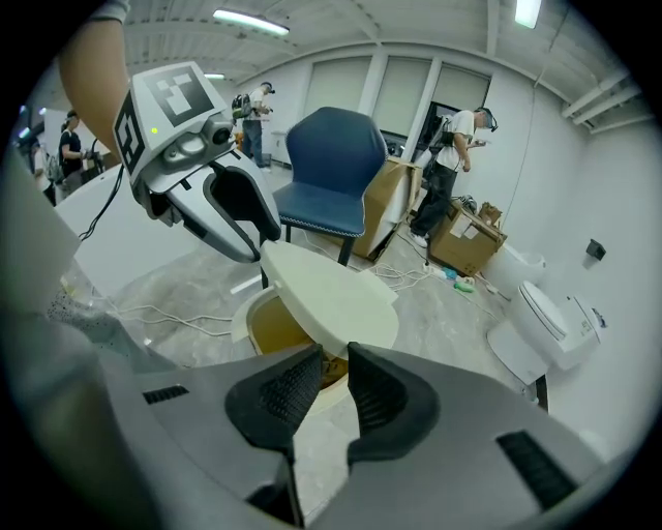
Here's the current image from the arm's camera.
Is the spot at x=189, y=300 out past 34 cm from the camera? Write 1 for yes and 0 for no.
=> 1
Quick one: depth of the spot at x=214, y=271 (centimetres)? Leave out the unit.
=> 77
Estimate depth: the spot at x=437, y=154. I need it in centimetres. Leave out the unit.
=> 119
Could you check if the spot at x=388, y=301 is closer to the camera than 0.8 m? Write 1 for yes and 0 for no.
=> 1
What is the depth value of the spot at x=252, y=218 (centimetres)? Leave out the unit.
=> 18
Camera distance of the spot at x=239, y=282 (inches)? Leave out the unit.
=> 30
